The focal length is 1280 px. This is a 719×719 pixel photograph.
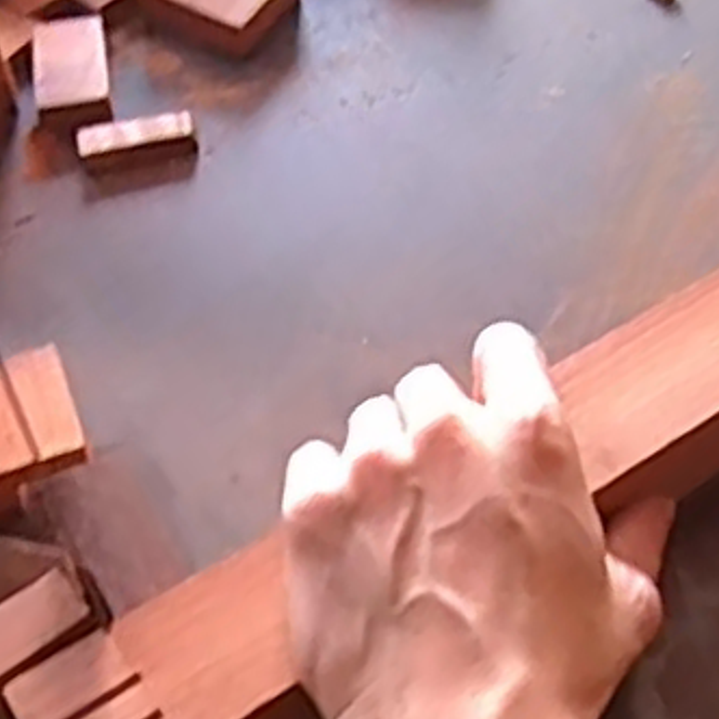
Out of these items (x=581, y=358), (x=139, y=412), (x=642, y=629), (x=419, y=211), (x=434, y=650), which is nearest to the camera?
(x=434, y=650)

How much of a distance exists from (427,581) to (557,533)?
0.038 m

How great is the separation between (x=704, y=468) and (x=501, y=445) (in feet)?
0.403

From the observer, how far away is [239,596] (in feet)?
1.205

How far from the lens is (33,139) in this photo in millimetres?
542

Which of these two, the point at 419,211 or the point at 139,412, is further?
the point at 419,211

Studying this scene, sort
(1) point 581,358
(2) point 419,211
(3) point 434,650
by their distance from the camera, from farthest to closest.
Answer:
(2) point 419,211 > (1) point 581,358 > (3) point 434,650

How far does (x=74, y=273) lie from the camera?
1.631ft

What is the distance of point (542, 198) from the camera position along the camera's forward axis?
516mm

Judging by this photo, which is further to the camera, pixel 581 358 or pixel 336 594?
pixel 581 358

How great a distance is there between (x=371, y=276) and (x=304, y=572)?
0.174 meters

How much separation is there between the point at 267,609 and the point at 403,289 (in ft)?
0.550

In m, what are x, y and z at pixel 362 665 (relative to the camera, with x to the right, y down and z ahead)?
(0.001, 0.079, 0.339)

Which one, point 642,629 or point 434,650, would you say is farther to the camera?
point 642,629

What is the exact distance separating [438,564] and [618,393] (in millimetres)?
98

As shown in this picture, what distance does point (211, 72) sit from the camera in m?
0.568

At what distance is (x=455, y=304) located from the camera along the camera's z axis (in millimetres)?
489

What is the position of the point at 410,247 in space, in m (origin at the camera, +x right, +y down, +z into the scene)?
(0.020, -0.044, 0.506)

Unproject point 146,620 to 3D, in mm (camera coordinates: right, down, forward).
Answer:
(-58, 71, 364)

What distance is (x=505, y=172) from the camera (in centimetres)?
52.4

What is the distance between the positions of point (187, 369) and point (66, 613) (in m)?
0.129

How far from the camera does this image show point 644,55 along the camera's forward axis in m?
0.569

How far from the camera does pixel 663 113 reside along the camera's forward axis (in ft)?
1.789
